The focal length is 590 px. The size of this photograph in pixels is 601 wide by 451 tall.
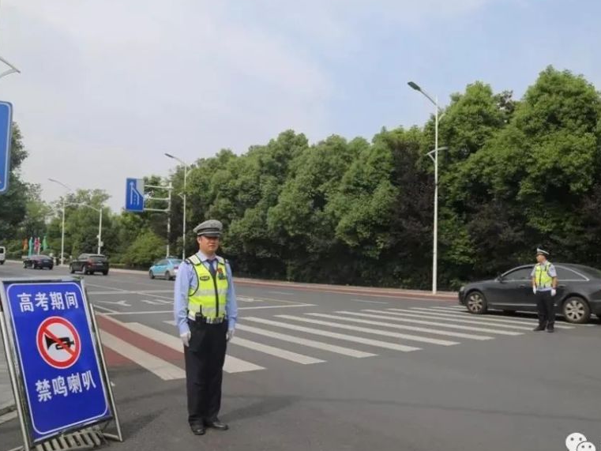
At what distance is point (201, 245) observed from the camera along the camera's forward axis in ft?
17.8

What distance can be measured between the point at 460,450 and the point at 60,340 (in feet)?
11.0

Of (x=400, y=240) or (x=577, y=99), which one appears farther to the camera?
(x=400, y=240)

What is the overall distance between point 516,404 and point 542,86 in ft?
65.9

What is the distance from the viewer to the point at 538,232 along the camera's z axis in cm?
2311

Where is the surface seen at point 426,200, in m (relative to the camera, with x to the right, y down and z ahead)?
(5.80, -1.17, 27.14)

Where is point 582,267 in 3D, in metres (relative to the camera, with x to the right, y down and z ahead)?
(6.64, 0.99, 13.82)

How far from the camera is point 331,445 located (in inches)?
191

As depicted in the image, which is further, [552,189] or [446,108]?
[446,108]

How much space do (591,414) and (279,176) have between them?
35535mm

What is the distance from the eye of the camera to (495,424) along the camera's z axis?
5.41m

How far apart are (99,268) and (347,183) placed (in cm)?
2058

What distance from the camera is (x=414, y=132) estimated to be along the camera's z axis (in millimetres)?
30266

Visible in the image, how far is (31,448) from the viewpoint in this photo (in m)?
4.67

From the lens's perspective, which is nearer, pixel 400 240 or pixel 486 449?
pixel 486 449

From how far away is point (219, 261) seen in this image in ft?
17.9

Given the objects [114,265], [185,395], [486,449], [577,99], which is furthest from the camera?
[114,265]

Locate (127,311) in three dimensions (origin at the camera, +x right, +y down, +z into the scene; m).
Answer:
(-4.75, 2.36, 16.32)

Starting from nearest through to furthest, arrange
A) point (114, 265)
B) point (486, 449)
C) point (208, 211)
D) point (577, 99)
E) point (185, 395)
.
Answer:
point (486, 449), point (185, 395), point (577, 99), point (208, 211), point (114, 265)

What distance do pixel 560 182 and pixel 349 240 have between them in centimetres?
1156

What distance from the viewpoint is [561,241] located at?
2212cm

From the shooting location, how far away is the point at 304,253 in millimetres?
37117

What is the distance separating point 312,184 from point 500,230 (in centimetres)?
1375
